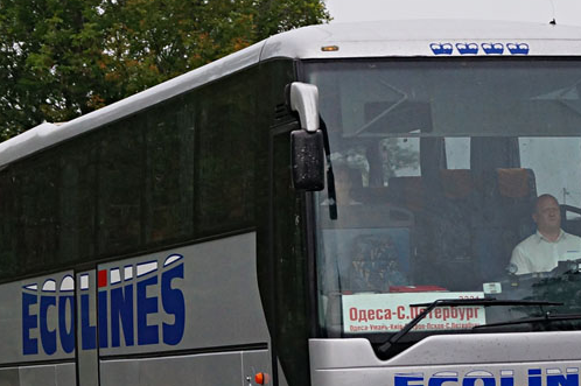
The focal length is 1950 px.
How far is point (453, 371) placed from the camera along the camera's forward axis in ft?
41.7

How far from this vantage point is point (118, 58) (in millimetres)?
46899

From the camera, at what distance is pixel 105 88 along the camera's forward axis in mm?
48766

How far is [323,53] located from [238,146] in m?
1.28

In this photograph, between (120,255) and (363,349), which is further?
(120,255)

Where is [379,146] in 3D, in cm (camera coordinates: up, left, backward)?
(31, -60, -1316)

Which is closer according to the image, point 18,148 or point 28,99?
point 18,148

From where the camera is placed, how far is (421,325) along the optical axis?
12.7m

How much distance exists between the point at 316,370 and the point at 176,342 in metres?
3.02

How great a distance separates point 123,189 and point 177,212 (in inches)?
60.7

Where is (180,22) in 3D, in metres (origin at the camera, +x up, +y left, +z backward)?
(4.00, 2.58, -46.17)

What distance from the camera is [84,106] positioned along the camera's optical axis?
1954 inches

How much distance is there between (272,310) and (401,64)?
6.27 feet

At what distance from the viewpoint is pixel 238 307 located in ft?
46.6

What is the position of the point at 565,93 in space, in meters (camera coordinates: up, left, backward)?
(0.68, -1.89, -13.40)

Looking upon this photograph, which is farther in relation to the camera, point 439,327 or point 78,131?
point 78,131

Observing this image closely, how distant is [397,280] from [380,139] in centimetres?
101

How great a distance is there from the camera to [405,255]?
42.2 ft

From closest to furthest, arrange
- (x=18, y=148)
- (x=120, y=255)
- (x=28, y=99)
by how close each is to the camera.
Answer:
(x=120, y=255) < (x=18, y=148) < (x=28, y=99)

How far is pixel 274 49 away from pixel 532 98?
6.08 feet

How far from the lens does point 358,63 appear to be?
13388 mm

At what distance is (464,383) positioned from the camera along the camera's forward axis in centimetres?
1272

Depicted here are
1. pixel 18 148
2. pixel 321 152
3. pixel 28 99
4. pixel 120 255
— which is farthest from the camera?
pixel 28 99
